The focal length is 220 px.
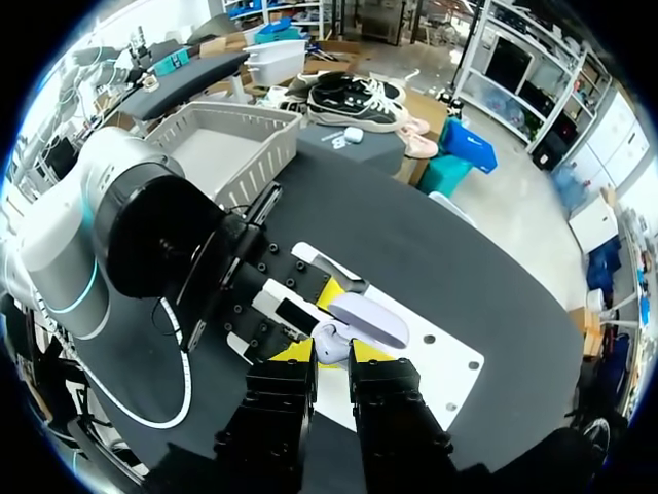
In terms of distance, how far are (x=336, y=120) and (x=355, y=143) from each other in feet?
0.297

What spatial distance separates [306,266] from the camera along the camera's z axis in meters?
0.128

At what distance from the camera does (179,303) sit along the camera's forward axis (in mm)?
114

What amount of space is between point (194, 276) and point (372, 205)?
0.255 metres

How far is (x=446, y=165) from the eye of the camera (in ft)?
3.091

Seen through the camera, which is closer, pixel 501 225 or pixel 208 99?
pixel 501 225

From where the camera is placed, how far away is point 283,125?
301 mm

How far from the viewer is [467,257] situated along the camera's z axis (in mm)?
279

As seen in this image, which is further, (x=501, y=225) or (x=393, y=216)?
(x=501, y=225)

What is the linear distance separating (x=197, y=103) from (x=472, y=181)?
1737mm

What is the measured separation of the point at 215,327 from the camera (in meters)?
0.237

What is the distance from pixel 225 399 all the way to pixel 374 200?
0.345 meters

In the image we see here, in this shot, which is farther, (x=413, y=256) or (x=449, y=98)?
(x=449, y=98)

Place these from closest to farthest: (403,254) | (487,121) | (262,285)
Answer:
(262,285)
(403,254)
(487,121)

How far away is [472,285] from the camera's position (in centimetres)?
26.3

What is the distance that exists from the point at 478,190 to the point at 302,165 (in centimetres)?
155.7

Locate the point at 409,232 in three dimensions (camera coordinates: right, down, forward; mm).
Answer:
(107, -37, 292)

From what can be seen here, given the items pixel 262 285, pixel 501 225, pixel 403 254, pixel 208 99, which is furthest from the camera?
pixel 208 99

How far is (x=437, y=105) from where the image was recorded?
33.45 inches

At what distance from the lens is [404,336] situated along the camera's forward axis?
10.1 centimetres

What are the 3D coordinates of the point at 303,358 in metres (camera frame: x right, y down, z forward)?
(-0.013, 0.044, 0.088)

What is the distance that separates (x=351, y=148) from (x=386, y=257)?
38.3 cm

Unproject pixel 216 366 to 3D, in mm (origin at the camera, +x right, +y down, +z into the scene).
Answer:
(-147, 136, 219)
